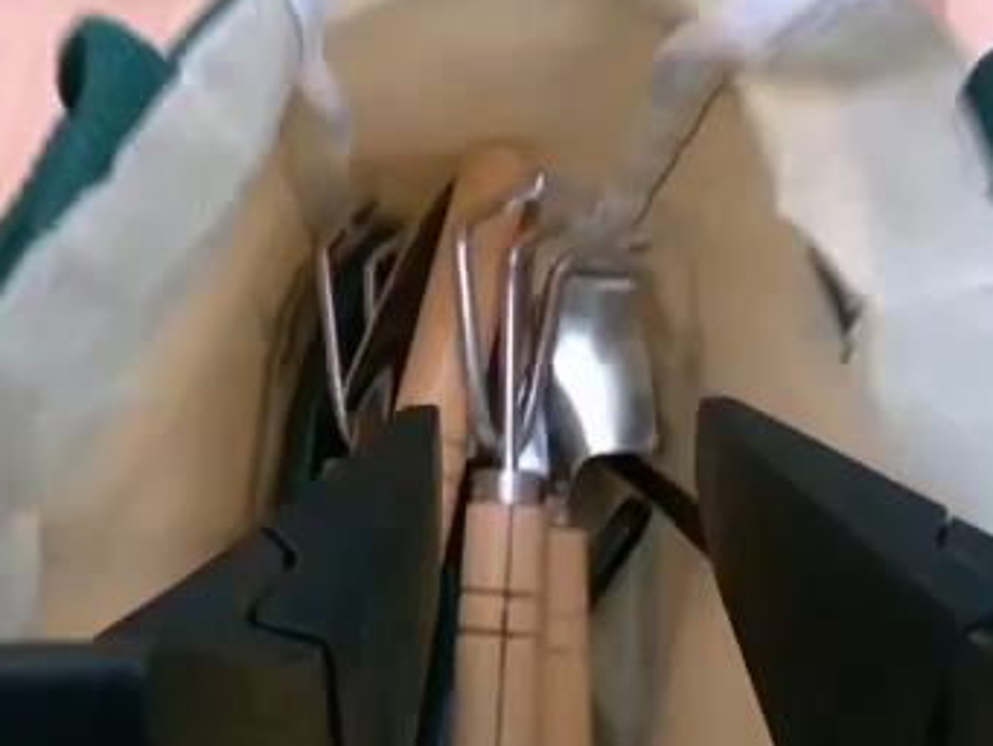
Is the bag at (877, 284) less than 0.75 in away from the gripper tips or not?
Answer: Nope
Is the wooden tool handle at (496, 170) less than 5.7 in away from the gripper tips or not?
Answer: Yep
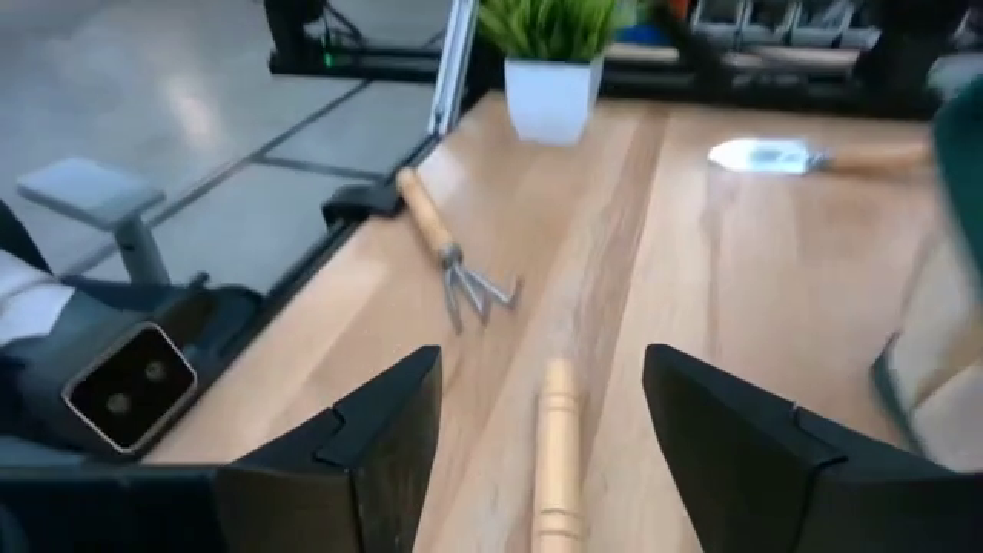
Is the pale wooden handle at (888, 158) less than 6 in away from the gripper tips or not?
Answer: Nope
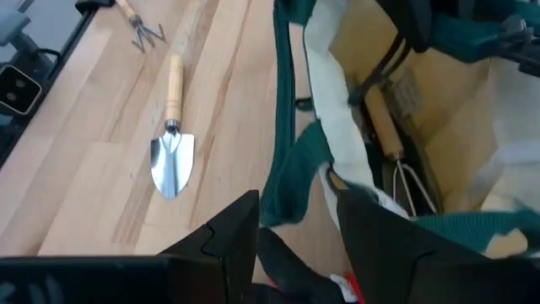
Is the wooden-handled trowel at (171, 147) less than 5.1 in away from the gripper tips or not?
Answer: Nope
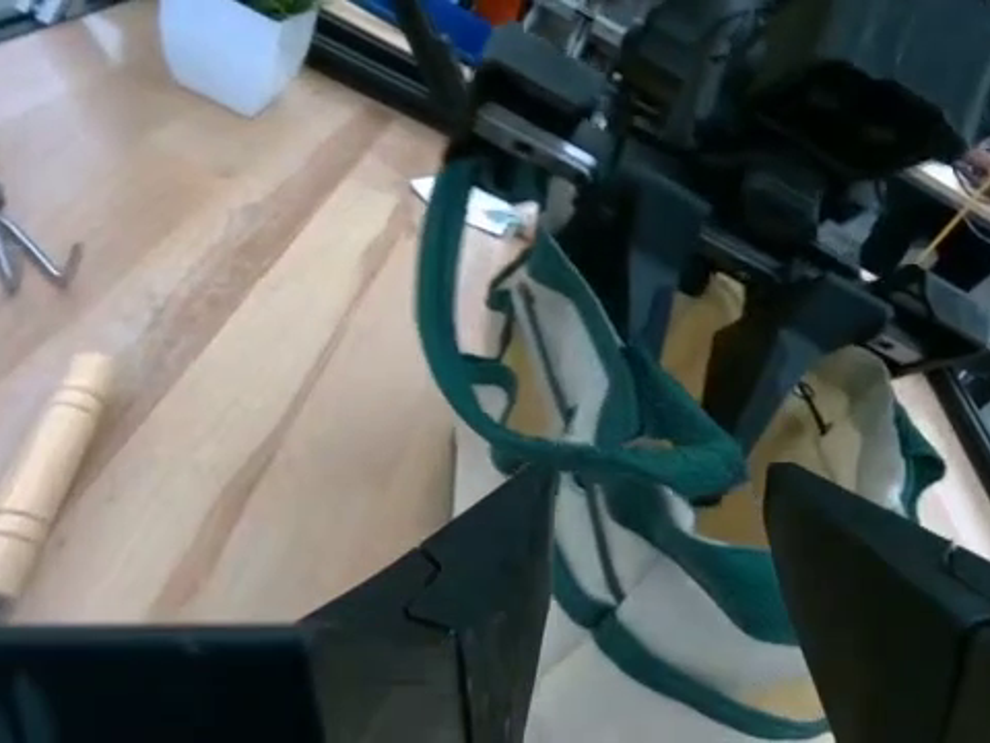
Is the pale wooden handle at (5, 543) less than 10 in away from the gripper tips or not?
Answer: Yep
